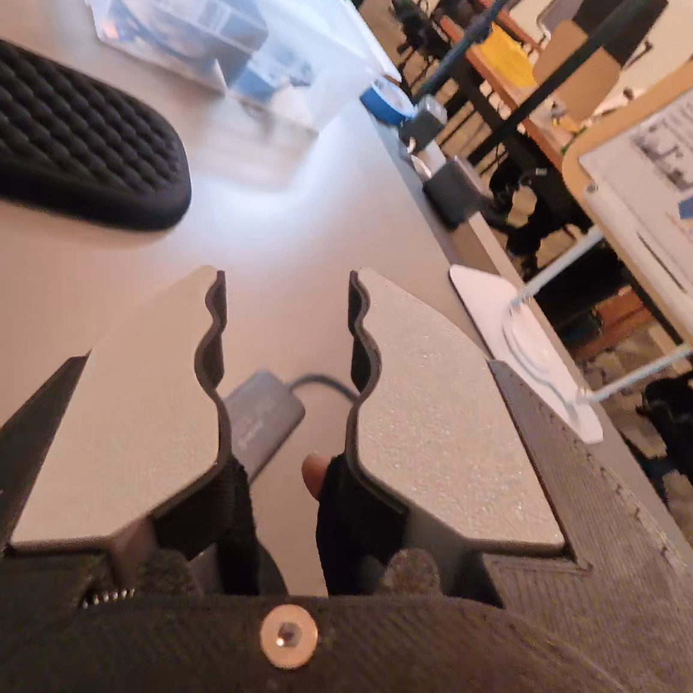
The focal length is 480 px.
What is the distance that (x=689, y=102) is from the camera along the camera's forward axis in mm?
498

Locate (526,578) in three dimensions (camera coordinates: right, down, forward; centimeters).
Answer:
(2.1, 2.8, 6.5)

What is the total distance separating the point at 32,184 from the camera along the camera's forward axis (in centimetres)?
24.1

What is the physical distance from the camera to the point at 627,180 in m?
0.51

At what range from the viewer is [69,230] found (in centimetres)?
25.7

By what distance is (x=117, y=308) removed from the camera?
25.6 centimetres

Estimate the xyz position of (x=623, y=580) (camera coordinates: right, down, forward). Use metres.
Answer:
(0.032, 0.028, 0.067)

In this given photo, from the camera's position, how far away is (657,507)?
609mm

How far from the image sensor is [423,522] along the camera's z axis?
70mm

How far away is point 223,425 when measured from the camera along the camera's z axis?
0.08m

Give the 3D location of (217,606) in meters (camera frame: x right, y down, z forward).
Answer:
(-0.015, 0.028, 0.054)

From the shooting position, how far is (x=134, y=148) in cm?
30.3
